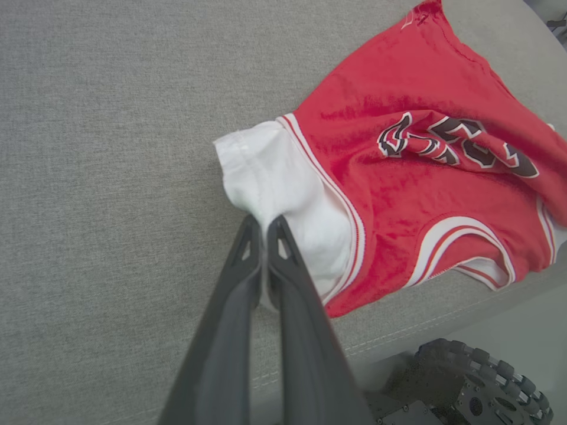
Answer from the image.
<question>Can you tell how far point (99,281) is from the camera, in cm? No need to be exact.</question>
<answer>About 15 cm from the camera.</answer>
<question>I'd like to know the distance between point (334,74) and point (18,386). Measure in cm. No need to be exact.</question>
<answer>I'd say 29 cm.</answer>
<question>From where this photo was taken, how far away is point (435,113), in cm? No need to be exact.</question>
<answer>About 26 cm from the camera.</answer>
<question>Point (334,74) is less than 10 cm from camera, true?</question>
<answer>No.</answer>
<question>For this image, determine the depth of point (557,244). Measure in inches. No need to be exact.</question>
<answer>Point (557,244) sits about 12 in away.</answer>
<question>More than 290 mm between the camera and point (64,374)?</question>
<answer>No.</answer>
